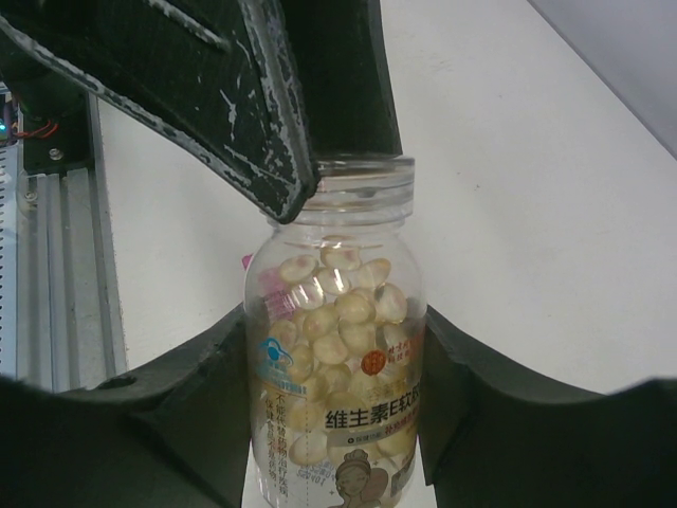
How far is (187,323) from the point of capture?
0.39 metres

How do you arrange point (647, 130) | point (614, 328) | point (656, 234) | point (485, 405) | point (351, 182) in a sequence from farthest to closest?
point (647, 130)
point (656, 234)
point (614, 328)
point (351, 182)
point (485, 405)

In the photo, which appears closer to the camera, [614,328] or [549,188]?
[614,328]

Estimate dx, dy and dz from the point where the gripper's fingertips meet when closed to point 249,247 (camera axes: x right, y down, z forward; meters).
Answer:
(-0.093, -0.028, 0.280)

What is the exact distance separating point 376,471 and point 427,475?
0.68 inches

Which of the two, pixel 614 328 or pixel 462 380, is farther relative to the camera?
pixel 614 328

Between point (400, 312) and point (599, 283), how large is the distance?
17.16 inches

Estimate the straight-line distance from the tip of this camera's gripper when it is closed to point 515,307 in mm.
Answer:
328

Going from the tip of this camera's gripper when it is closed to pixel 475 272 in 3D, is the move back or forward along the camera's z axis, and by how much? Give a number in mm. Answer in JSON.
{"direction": "forward", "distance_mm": 288}

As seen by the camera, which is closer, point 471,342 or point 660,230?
point 471,342

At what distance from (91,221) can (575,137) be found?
60.8 cm

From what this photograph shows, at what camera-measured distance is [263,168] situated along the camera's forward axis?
85 mm

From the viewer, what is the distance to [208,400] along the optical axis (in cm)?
8.3

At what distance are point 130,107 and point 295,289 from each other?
5.4 cm

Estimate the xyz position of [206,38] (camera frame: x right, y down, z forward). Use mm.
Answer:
(-27, -44, 82)

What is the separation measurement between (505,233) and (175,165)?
0.39m

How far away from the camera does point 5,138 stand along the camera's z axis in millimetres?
476

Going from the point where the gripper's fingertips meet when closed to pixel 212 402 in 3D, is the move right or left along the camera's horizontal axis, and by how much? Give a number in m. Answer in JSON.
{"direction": "left", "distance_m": 0.025}

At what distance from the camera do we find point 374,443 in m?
0.10

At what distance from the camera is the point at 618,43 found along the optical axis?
23.86 inches

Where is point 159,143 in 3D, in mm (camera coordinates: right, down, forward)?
(-215, -135, 487)

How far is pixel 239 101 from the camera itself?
8.3 cm

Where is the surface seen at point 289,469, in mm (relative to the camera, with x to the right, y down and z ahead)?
(-13, 54, 104)

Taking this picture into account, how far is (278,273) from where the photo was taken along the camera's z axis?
0.320ft

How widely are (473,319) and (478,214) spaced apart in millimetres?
131

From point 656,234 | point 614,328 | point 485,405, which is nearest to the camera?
point 485,405

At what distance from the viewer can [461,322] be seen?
1.339ft
